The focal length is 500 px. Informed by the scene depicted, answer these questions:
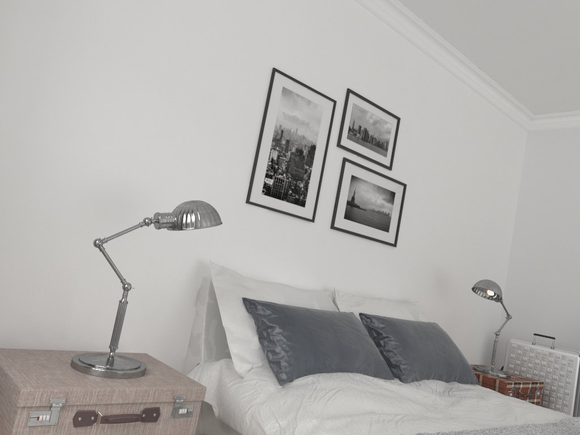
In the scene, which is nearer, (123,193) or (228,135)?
(123,193)

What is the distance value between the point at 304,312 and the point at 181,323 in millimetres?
647

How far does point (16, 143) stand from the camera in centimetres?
207

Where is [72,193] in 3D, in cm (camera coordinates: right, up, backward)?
(-96, 10, -222)

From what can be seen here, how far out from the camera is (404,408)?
2.24 metres

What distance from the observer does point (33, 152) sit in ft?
6.93

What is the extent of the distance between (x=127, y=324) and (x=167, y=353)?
0.92ft

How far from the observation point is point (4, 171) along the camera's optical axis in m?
2.04

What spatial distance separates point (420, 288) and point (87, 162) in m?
2.76

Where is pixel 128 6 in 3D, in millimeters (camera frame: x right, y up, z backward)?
(-756, 987, -2349)

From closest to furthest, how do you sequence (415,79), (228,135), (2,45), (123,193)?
1. (2,45)
2. (123,193)
3. (228,135)
4. (415,79)

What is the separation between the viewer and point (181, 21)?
2533 mm

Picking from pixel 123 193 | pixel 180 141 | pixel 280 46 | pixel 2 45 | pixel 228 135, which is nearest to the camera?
pixel 2 45

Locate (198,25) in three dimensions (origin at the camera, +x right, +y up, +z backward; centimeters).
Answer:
(-47, 99, -260)

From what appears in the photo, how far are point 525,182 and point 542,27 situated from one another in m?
1.94

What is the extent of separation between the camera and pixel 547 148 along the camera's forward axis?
16.3 ft

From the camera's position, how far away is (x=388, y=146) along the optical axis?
12.0 ft

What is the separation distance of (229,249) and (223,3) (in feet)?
4.35

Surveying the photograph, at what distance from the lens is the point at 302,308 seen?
101 inches

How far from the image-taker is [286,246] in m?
3.07

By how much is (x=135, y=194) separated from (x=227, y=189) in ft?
1.76

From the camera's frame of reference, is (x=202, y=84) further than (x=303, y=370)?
Yes

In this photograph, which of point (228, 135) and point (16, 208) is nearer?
point (16, 208)
